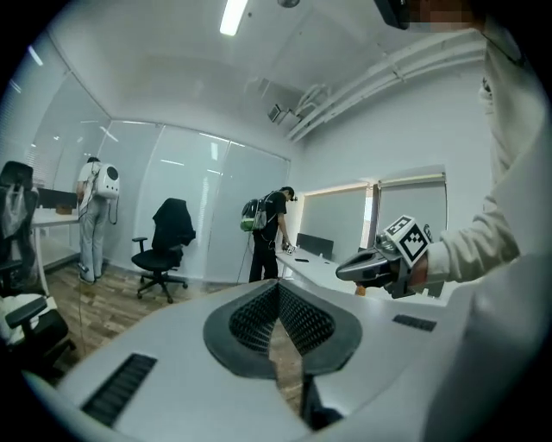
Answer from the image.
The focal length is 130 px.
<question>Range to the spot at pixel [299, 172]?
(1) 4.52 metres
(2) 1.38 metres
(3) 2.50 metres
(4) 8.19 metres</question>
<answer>(3) 2.50 metres</answer>
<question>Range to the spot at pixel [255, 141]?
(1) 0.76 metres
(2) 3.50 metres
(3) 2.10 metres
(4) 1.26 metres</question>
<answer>(3) 2.10 metres</answer>
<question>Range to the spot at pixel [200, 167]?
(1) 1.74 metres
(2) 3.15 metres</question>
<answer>(1) 1.74 metres</answer>
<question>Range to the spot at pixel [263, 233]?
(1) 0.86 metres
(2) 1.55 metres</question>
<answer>(2) 1.55 metres</answer>
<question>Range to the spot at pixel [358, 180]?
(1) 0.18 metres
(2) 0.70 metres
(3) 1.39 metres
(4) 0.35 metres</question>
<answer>(3) 1.39 metres</answer>
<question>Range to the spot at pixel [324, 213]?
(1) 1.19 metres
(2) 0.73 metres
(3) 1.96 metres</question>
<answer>(3) 1.96 metres</answer>
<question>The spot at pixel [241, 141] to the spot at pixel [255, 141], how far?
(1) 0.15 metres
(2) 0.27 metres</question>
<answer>(2) 0.27 metres</answer>
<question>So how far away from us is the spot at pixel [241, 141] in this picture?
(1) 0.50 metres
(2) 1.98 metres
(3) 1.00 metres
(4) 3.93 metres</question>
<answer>(2) 1.98 metres</answer>
